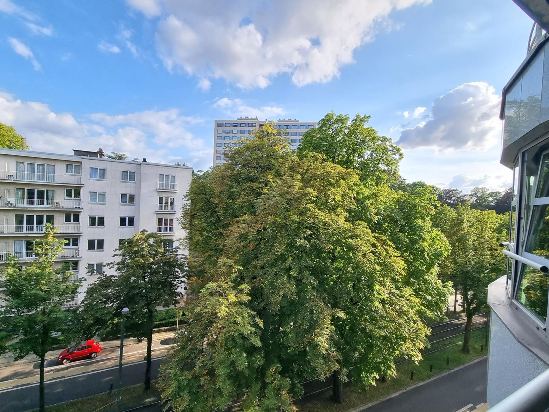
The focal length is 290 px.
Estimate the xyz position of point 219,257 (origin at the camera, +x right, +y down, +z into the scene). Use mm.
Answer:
(-2162, 2030, 11566)

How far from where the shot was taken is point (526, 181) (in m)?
5.28

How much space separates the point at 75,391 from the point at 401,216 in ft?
59.3

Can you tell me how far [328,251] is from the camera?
9.68m

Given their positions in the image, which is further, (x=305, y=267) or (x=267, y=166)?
(x=267, y=166)

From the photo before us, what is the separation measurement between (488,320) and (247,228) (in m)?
24.0

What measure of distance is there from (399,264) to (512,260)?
3834 millimetres

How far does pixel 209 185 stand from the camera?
1530 cm

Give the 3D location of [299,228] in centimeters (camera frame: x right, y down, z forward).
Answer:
(80, 72, 932)

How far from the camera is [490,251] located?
18725 millimetres

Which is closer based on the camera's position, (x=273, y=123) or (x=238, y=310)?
(x=238, y=310)

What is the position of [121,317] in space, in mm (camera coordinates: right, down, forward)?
(-6957, 5069, 13349)

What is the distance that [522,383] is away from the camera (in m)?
4.36

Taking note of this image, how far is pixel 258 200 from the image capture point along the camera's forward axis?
10686mm

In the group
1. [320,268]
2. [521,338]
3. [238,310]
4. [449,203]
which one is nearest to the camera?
[521,338]

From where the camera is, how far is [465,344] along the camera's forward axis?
18959 mm

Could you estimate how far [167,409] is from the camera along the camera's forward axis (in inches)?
518

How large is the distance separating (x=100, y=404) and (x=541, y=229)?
17.4 m

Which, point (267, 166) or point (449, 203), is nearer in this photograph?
point (267, 166)

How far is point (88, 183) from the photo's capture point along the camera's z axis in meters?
24.0

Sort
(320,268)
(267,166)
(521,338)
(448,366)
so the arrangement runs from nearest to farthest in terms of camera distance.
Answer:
(521,338) < (320,268) < (267,166) < (448,366)

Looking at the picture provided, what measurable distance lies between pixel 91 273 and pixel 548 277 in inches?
640

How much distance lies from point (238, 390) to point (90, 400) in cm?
945
